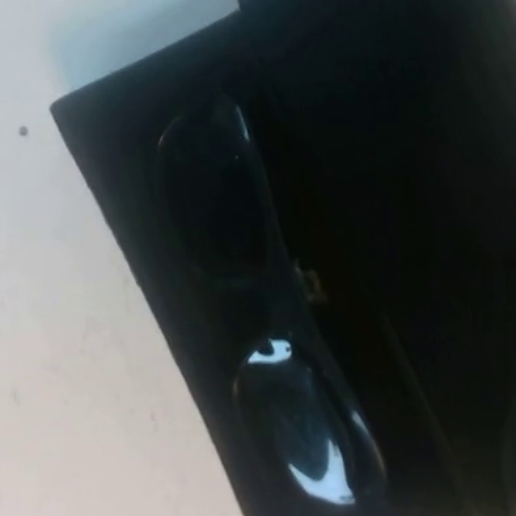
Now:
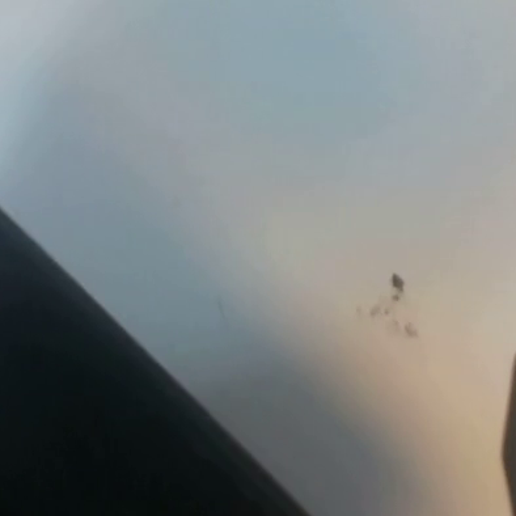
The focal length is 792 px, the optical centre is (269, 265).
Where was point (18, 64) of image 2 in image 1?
out of view
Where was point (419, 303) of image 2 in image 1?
out of view
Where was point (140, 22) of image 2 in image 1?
out of view
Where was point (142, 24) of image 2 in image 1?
out of view
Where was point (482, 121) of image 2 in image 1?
out of view
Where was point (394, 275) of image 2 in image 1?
out of view
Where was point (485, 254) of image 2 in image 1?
out of view
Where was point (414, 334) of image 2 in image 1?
out of view
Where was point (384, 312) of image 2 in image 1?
out of view
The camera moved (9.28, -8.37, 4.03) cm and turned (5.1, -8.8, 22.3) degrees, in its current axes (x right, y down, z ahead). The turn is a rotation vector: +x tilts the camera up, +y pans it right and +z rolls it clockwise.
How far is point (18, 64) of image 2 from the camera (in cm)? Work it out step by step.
In image 1: out of view, so can't triangulate
Estimated depth: about 24.3 cm
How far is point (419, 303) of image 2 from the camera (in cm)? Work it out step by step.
In image 1: out of view, so can't triangulate
Estimated depth: about 21.4 cm
